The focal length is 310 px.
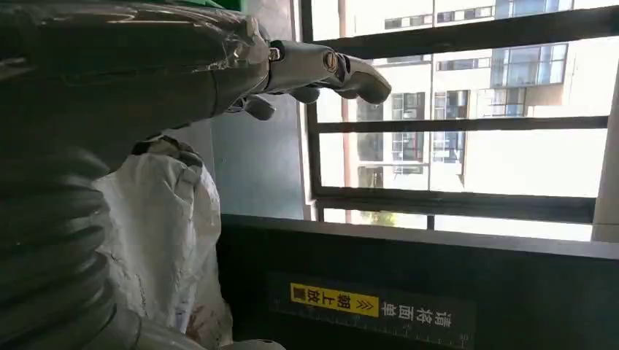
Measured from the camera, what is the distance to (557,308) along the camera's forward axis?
0.776ft

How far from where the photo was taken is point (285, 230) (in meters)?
0.311

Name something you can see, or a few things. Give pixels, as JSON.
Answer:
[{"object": "parcel", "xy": [164, 240]}]

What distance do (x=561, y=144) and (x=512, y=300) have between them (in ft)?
7.351

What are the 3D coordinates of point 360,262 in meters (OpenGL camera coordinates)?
(0.044, -0.079, -0.287)

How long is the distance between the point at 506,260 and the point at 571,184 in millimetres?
2267

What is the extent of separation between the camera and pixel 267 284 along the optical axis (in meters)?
0.327

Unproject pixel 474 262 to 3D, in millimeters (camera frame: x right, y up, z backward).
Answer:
(131, -71, -253)

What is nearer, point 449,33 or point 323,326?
point 323,326

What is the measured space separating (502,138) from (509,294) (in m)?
2.169

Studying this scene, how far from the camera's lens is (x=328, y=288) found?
303mm

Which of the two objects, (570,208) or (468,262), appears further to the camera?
(570,208)

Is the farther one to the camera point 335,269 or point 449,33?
point 449,33

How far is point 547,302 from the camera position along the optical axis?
238 millimetres

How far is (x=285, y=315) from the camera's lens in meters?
0.325

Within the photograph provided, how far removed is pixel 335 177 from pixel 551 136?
1466 mm

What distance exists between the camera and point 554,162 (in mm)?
1979

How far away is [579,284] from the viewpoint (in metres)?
0.229
